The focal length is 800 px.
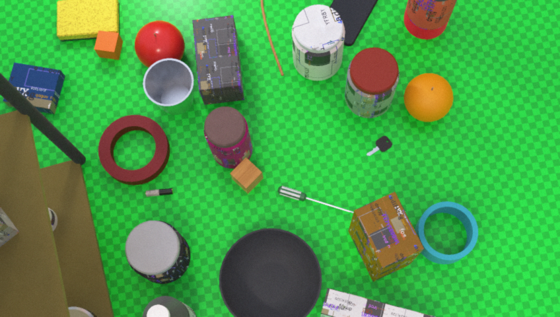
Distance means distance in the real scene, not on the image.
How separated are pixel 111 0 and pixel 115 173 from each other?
312 mm

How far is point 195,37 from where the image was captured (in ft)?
4.308

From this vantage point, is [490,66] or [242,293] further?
[490,66]

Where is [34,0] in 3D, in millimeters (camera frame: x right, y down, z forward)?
(-439, -281, 1421)

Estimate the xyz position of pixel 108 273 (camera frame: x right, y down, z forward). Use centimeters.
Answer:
(-27.7, 18.7, 128.8)

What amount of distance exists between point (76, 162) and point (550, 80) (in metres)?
0.808

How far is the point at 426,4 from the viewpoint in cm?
125.8

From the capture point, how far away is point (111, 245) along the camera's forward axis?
51.18 inches

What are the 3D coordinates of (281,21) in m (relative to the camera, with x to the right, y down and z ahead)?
(0.003, -0.240, 1.395)

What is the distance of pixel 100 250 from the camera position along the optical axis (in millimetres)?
1298

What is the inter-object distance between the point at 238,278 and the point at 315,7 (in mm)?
446

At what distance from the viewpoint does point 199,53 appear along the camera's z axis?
1.306m

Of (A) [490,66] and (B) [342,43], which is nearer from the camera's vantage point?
(B) [342,43]

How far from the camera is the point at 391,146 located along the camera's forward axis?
132.5cm

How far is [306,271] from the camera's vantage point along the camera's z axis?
126.2 centimetres

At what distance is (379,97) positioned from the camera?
4.070ft

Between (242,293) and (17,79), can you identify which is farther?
(17,79)

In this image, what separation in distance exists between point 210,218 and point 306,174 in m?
0.174

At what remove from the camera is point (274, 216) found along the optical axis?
1303mm

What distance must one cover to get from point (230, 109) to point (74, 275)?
1.216 ft

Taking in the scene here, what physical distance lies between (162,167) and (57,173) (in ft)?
0.578
